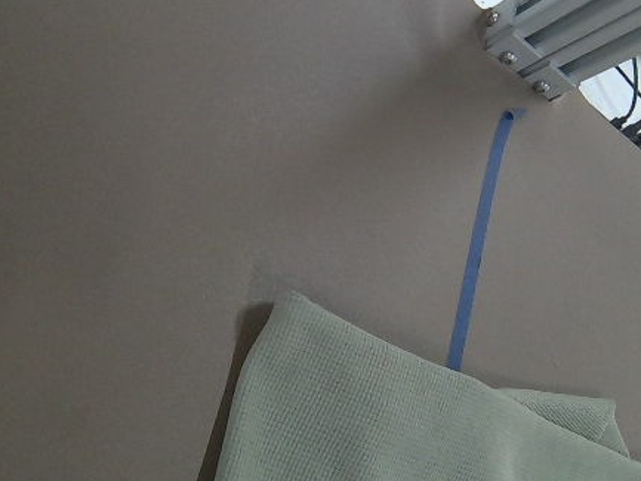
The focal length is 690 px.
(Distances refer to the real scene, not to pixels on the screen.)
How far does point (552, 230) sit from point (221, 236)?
232mm

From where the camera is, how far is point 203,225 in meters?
0.298

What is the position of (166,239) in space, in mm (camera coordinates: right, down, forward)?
(-64, -1, 287)

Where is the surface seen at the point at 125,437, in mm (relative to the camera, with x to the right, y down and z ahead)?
(-74, 75, 259)

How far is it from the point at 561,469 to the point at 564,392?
0.045 meters

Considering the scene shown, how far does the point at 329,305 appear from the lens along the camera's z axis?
32.6cm

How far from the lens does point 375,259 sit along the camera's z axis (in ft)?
1.143

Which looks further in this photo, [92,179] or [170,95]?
[170,95]

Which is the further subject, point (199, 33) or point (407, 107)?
point (407, 107)

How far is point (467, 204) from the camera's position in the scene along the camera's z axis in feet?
1.297

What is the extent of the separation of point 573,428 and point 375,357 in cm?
15.1

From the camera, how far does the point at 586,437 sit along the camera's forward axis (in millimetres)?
407

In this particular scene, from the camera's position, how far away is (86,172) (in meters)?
0.275

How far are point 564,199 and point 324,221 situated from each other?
7.63 inches

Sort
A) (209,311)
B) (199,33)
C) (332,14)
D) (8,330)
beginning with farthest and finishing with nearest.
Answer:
1. (332,14)
2. (199,33)
3. (209,311)
4. (8,330)

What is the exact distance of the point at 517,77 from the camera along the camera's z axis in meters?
0.440

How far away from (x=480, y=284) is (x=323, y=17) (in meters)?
0.169

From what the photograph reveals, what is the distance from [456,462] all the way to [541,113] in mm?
235

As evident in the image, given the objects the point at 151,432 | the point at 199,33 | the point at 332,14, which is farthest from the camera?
the point at 332,14

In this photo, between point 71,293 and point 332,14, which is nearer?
point 71,293

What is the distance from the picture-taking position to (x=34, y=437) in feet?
0.791

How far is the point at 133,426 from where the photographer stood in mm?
262

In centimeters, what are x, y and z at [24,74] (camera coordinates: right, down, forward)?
(-11.5, -6.4, 27.0)
